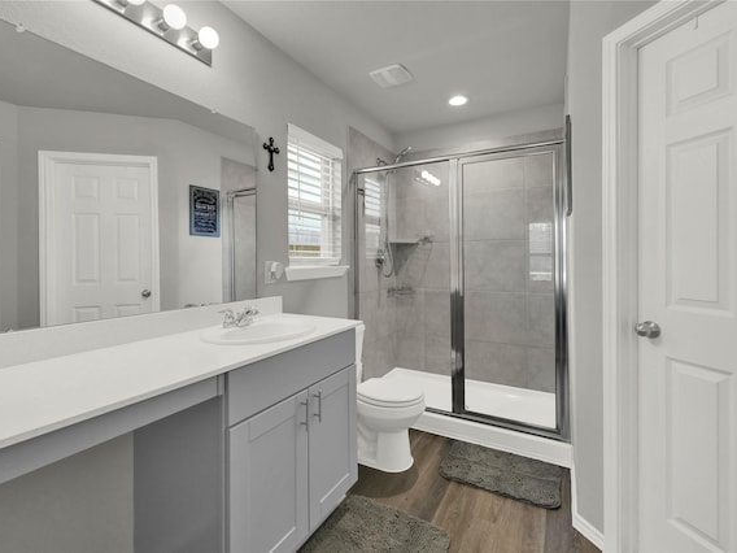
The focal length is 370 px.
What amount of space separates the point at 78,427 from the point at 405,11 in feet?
7.14

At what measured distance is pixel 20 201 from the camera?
1.15 m

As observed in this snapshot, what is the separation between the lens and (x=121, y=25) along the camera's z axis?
1425 millimetres

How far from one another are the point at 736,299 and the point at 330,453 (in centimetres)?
155

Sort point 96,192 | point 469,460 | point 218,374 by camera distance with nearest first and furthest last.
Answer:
1. point 218,374
2. point 96,192
3. point 469,460

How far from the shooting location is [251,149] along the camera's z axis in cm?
197

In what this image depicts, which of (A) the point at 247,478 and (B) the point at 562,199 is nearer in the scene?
(A) the point at 247,478

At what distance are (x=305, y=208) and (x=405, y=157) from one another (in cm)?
163

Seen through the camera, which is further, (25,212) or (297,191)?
(297,191)

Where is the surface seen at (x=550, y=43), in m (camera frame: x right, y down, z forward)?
(1.08, -1.38, 2.19)

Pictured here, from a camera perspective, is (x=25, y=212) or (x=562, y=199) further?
(x=562, y=199)

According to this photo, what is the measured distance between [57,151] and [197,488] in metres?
1.22

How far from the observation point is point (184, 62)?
165 cm

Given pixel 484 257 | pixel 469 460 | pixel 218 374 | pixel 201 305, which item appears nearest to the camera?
pixel 218 374

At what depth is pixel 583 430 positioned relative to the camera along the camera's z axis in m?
1.63

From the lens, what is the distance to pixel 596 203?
1.51 meters

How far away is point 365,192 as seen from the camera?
10.0 ft

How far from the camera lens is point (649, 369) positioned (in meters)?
1.39

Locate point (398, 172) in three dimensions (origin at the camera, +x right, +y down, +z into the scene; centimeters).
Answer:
(26, -90, 317)

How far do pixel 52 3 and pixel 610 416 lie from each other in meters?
2.50

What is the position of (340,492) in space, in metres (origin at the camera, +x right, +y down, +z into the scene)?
(-0.13, 0.98, 1.66)

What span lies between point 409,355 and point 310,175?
1795mm

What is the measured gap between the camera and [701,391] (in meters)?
1.24
